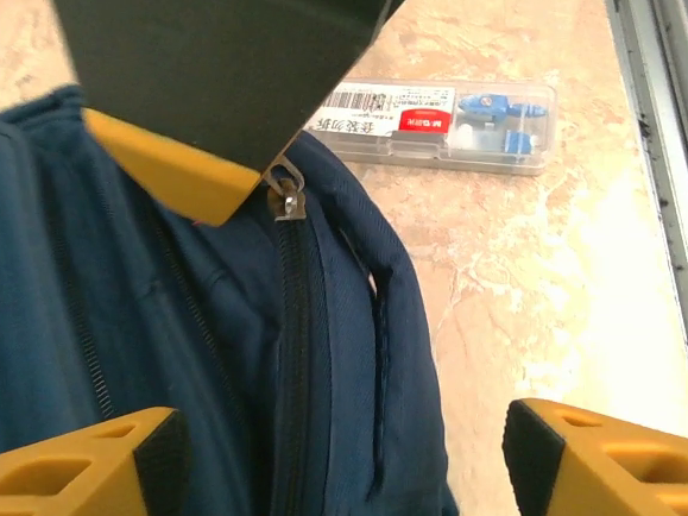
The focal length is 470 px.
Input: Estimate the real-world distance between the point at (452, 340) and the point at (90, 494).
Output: 16.2 centimetres.
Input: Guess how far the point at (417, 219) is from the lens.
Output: 22.5 centimetres.
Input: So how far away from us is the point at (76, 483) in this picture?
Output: 6.3 centimetres.
